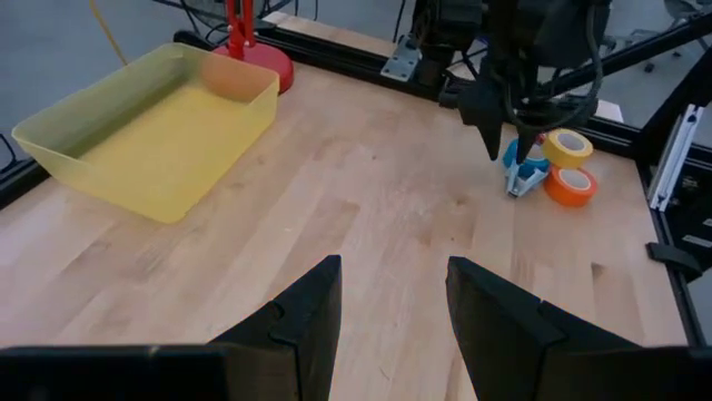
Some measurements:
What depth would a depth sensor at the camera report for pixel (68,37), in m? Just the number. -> 2.292
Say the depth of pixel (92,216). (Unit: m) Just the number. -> 0.388
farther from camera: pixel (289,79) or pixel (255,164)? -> pixel (289,79)
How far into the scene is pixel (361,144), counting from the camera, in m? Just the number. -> 0.524
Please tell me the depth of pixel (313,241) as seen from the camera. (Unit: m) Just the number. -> 0.401
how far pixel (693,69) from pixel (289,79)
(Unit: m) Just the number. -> 0.576
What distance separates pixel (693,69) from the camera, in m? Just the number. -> 0.480
